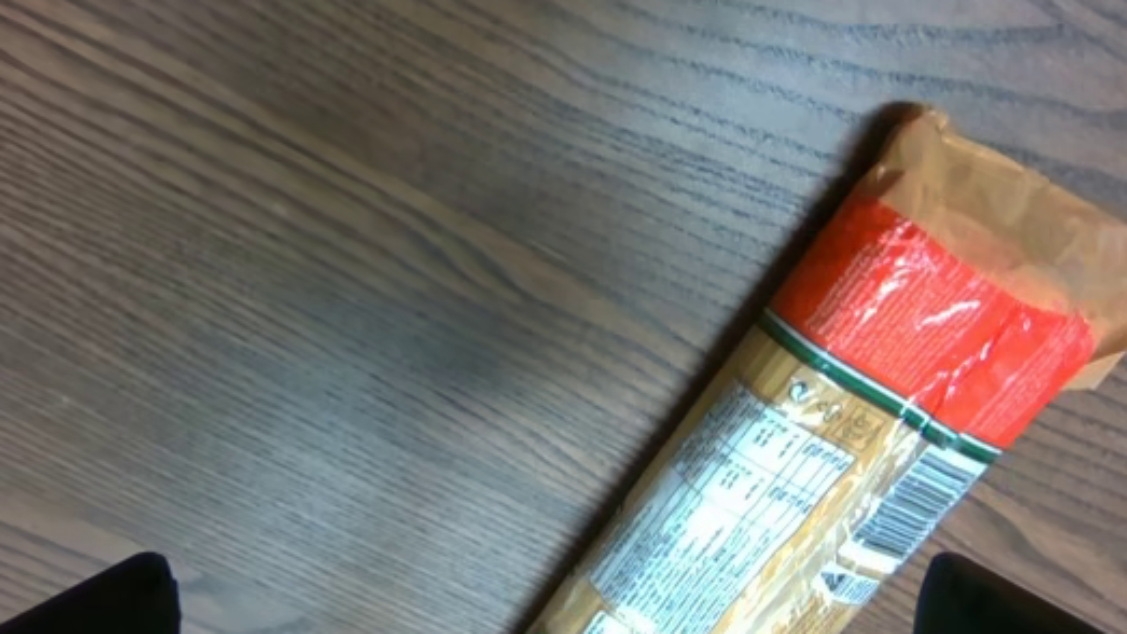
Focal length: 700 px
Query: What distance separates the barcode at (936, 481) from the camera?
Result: approx. 201mm
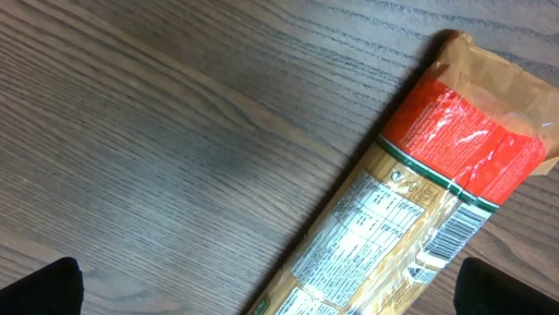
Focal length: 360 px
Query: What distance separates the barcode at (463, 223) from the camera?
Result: approx. 202mm
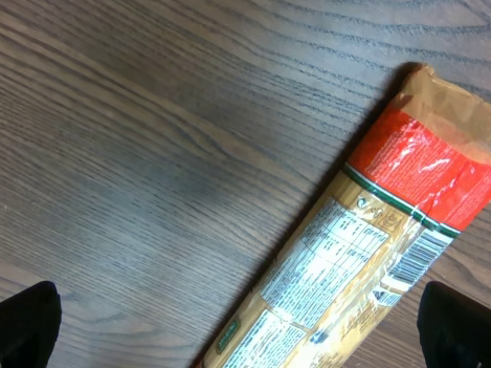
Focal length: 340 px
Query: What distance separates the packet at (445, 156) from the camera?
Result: approx. 178mm
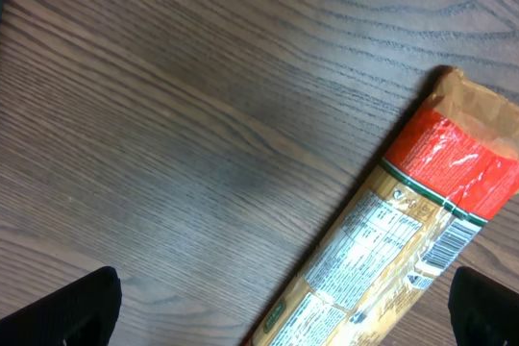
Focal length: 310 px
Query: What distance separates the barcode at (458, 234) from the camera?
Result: approx. 201mm
